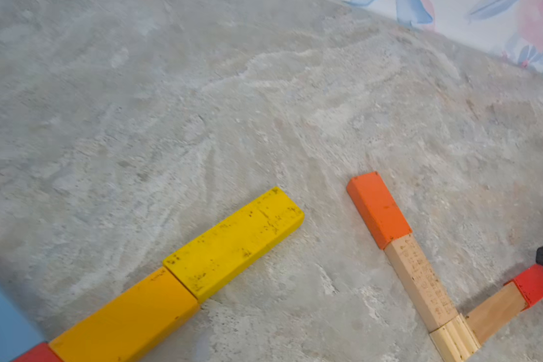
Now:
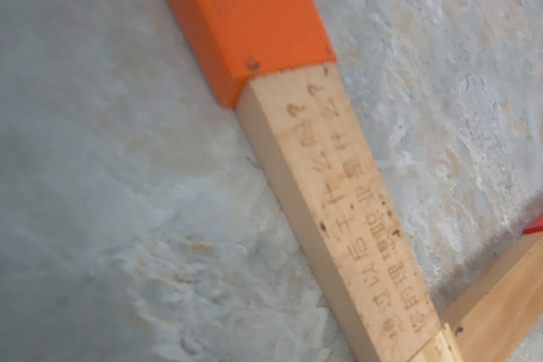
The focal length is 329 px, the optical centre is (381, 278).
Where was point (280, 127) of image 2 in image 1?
[399, 252]
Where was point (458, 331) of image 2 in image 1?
[467, 317]
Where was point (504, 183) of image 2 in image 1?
[488, 264]
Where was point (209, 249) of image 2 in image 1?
[380, 288]
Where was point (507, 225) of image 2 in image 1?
[493, 282]
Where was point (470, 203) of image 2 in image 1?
[471, 273]
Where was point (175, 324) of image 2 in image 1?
[374, 308]
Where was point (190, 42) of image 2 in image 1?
[373, 234]
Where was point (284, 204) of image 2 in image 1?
[400, 274]
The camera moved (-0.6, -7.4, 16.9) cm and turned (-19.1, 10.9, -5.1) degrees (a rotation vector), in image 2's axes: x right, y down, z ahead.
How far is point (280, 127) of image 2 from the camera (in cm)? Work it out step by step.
Same point in image 1: (399, 252)
Lens distortion: small, but non-square pixels can throw off triangulation
Depth by eye ≈ 7.4 cm
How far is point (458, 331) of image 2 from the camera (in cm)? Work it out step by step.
Same point in image 1: (467, 317)
Lens distortion: small
Without the rotation = (467, 317) rotated by (19.1, -10.9, 5.1) degrees = (404, 211)
Parallax in y = 211 - 331 = -120 px
Pixels from centre = 211 - 278 = -67 px
Depth = (focal length × move down - pixels from centre × move ahead) / parallax = (329 × (-7.4) - (-67) × 16.9) / (-120) = (-2434.6 - (-1132.3)) / (-120) = -1302.3 / (-120) = 10.9 cm
